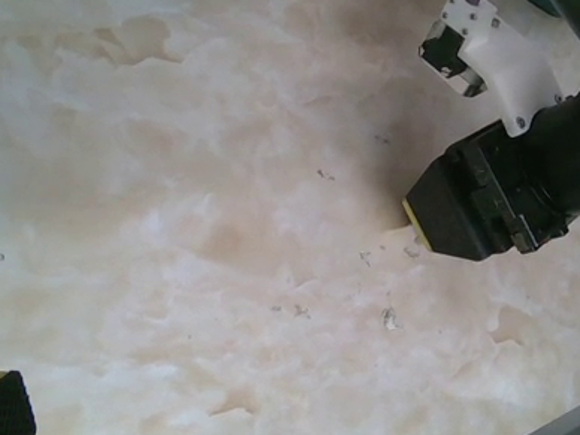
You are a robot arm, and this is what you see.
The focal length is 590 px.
What depth would a depth sensor at the camera report for the spot at (145,187)?
A. 29.4 centimeters
B. 6.7 centimeters
C. 14.0 centimeters
D. 3.2 centimeters

A

Estimate the distance from the camera to the spot at (217,366).
A. 45.6 centimeters
B. 69.8 centimeters
C. 19.4 centimeters
D. 29.8 centimeters

D

Please estimate how far the spot at (374,334) lies from the spot at (217,366).
A. 4.9 centimeters
B. 10.1 centimeters

B

Is the spot at (114,96) nearer the camera than the spot at (352,172) is?
A. No
B. Yes

B

depth of the spot at (411,346)
A. 36.4 centimeters
B. 22.8 centimeters

A

In this picture, how far from the camera is the spot at (374,334)?
A. 61.6 centimeters
B. 19.9 centimeters
C. 11.4 centimeters
D. 35.0 centimeters

D

What is the depth value of the spot at (567,269)?
A. 90.2 centimeters
B. 45.8 centimeters
C. 23.2 centimeters

B

